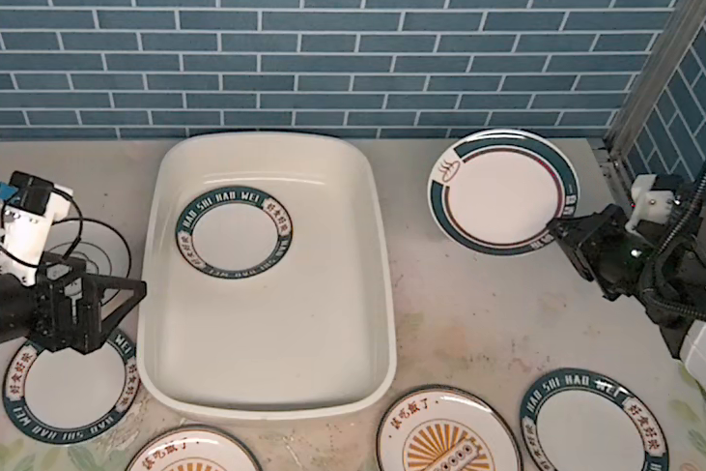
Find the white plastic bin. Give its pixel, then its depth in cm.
(312, 338), 99.4 cm
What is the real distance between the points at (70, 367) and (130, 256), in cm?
18.6
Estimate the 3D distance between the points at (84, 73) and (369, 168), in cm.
48.5
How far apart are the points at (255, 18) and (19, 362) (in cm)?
59.7
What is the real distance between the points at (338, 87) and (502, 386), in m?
0.536
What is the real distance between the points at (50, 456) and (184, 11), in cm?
65.0
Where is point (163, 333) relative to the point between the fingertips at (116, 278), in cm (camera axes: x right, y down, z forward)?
1.0, 10.5, 28.8
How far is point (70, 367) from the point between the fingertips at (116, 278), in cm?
32.3
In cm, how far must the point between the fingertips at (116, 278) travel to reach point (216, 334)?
33.1
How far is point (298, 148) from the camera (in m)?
1.108
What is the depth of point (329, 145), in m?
1.112
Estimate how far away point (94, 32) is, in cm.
110.6
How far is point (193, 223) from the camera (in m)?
1.107
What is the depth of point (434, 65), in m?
1.144
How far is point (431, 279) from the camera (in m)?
1.067
